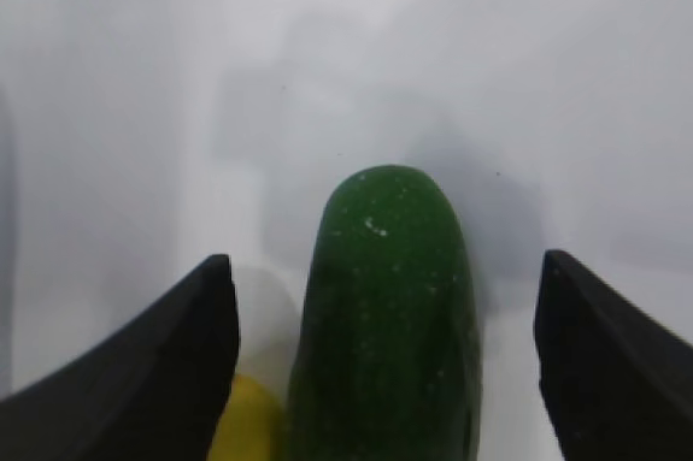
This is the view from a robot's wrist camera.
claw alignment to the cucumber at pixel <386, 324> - Right: 0.1cm and down: 0.3cm
